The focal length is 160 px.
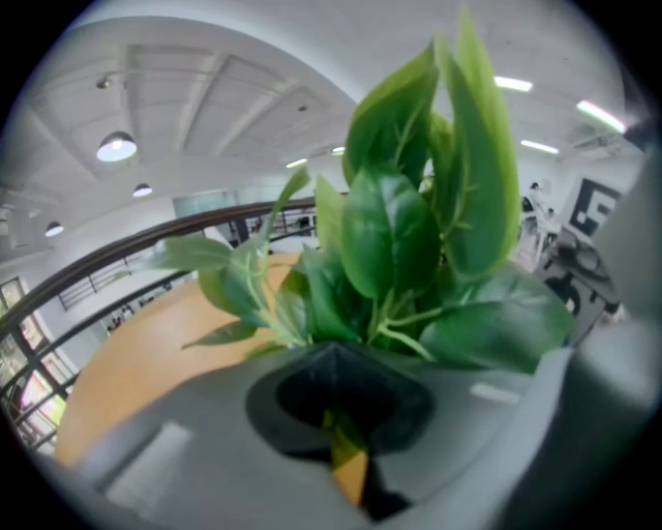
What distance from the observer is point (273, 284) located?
16.69 inches

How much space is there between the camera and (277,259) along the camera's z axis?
62.0 centimetres
